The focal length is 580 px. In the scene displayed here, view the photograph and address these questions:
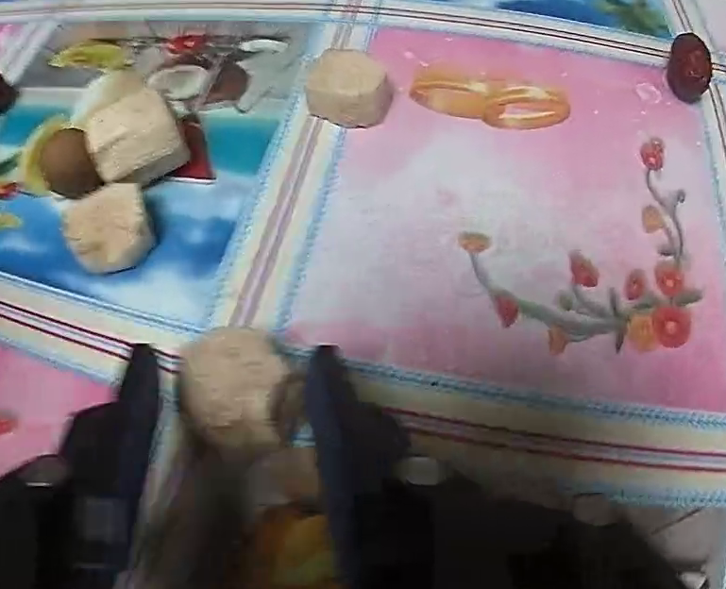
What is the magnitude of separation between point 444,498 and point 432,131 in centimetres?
12.5

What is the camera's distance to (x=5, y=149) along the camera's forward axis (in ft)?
0.592

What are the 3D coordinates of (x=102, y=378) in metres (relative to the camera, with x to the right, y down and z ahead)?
(-0.066, 0.023, 0.138)

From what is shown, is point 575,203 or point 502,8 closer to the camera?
point 575,203

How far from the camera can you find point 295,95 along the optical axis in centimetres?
18.5

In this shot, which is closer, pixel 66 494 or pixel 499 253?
pixel 66 494

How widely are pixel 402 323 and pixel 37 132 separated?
15.0 centimetres

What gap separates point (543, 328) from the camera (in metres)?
0.143

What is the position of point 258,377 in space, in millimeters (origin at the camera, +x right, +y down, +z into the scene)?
(-21, 17, 119)

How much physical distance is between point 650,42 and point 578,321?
131 mm

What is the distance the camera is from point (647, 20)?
0.669 feet

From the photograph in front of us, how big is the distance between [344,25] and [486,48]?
0.179ft

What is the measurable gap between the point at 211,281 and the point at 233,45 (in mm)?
102

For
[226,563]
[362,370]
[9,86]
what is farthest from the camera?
[9,86]

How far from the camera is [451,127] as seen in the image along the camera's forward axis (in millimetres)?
176

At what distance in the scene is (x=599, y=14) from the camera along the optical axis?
0.205 metres

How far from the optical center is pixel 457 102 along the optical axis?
181mm

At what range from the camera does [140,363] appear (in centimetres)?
10.9

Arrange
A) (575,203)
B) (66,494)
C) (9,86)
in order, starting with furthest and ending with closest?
(9,86) → (575,203) → (66,494)

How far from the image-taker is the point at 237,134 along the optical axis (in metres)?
0.178

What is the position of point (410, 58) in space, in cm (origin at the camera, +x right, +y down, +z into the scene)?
(1.9, -8.1, 19.2)

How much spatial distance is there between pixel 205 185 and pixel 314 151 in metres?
0.035

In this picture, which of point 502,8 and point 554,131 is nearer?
point 554,131
